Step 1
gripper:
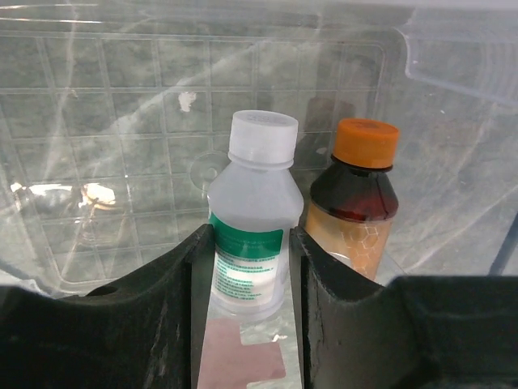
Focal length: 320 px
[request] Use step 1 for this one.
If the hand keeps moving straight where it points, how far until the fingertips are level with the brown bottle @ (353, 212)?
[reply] About 0.006 m, forward only.
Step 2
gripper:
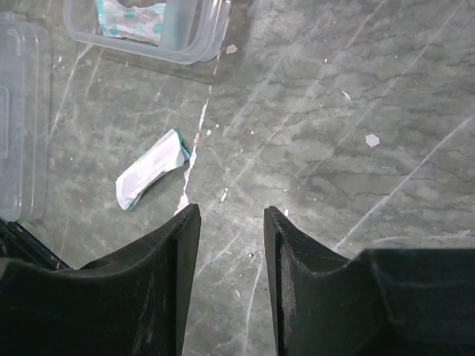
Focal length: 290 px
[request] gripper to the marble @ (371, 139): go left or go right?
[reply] I'm going with right.
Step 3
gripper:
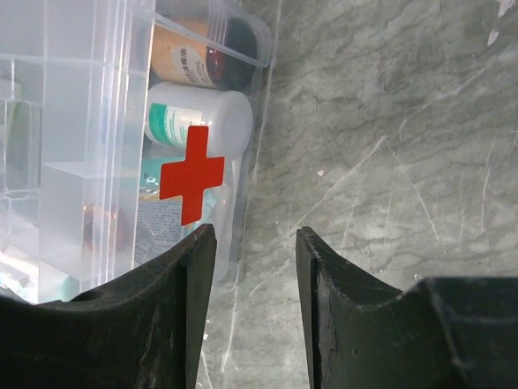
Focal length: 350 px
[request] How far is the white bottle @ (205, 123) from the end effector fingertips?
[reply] The fingertips are 0.090 m from the white bottle @ (205, 123).
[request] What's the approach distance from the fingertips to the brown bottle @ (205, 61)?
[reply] It's 0.112 m.
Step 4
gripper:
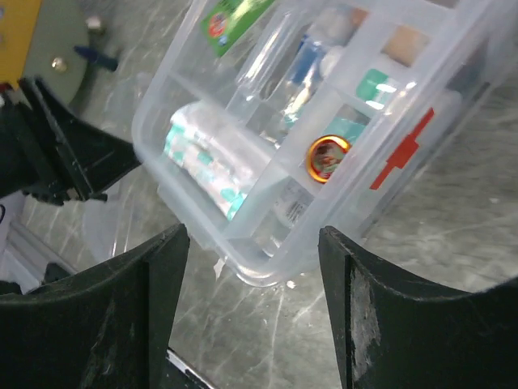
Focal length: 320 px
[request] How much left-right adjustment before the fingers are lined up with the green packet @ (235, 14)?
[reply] Close to 0.016 m to the left.
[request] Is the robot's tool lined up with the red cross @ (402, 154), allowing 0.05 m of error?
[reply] No.
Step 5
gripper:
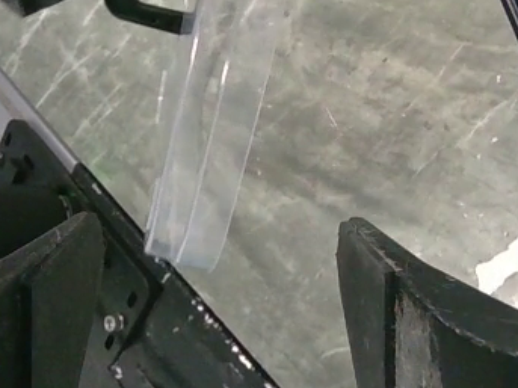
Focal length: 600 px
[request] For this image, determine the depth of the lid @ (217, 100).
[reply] It's roughly 0.341 m from the lens.
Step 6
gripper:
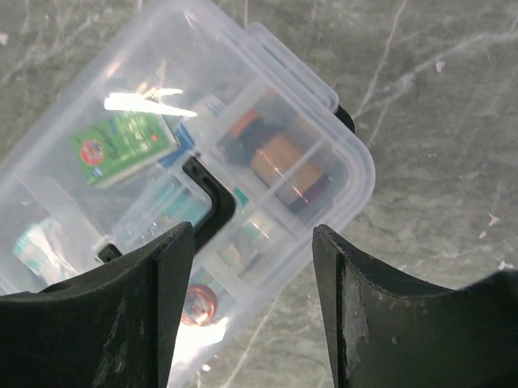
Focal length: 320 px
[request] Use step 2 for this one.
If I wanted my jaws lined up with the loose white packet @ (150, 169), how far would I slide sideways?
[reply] For the loose white packet @ (150, 169): 0.073 m to the left.
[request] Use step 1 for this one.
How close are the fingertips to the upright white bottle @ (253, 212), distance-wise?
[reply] Estimated at 0.023 m.
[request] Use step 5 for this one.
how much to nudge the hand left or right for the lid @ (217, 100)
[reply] Roughly 0.011 m to the left for the lid @ (217, 100).
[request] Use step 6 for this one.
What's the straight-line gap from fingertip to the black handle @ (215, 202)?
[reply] I'd put it at 0.033 m.
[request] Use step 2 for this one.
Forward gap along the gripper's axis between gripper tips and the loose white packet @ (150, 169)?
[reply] Looks like 0.073 m.
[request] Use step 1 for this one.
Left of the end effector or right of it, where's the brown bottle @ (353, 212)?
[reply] right
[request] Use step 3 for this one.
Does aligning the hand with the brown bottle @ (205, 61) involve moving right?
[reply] No.
